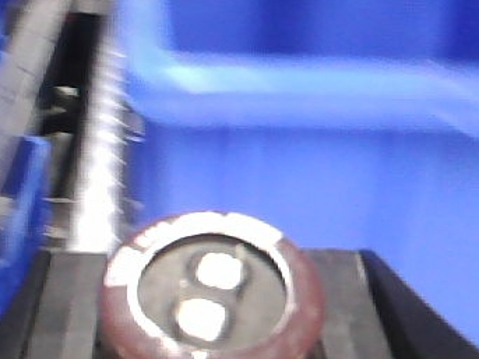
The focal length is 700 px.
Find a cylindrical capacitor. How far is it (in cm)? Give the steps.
Position in the image: (212, 302)
Edge pixels: (104, 341), (316, 341)
Size in the image = 316 − 104 = 212 px
Physical size ≈ 2.5 cm
Depth = focal length × physical size / size in the image = 700 × 2.5 / 212 = 8.3 cm
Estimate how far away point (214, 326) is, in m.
0.087
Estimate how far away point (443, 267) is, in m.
0.309
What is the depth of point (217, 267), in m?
0.094
